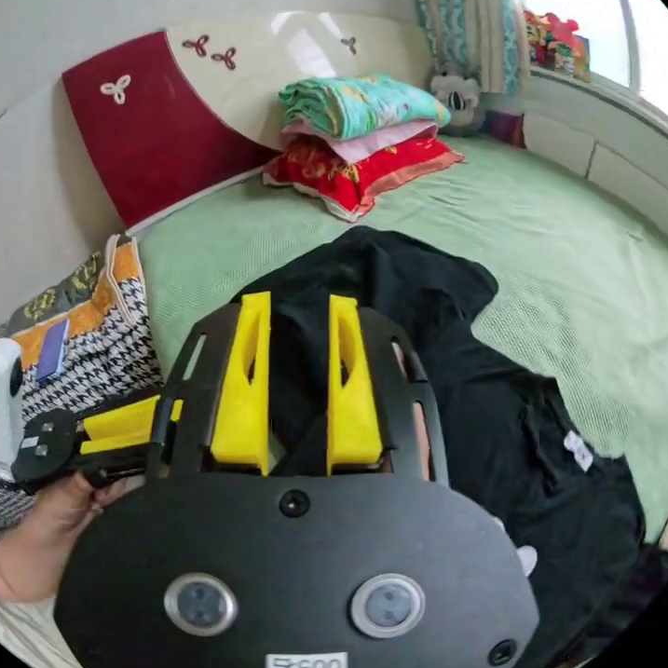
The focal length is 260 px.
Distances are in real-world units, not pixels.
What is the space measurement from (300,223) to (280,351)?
15.57 inches

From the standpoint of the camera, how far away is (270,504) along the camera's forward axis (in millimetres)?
48

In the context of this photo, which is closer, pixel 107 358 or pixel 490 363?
pixel 490 363

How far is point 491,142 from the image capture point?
3.325ft

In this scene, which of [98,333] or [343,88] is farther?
[343,88]

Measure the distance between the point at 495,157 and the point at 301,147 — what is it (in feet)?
2.847

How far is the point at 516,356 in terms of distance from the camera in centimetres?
35.4

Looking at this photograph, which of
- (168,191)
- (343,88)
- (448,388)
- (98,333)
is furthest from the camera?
(168,191)

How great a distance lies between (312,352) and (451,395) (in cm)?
19.2

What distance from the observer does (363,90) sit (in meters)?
0.555

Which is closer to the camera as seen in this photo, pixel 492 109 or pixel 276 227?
pixel 276 227

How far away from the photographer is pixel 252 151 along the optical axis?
27.77 inches

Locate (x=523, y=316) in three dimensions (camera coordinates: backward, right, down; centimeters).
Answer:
(-39.4, 33.4, -2.2)

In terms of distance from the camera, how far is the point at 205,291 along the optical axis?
0.486 m

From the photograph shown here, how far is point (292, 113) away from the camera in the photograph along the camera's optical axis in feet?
2.031

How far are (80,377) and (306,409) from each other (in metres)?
0.570

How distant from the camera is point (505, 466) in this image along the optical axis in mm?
268

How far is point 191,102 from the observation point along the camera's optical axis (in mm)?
492

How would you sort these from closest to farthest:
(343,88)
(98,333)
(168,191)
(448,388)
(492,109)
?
(448,388) < (98,333) < (343,88) < (168,191) < (492,109)

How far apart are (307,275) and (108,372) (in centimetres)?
53.3

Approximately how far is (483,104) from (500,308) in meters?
1.325

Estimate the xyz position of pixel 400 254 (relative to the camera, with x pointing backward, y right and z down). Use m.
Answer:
(-0.446, 0.121, -0.139)

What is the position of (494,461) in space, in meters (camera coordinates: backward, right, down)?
(-0.271, 0.199, 0.159)
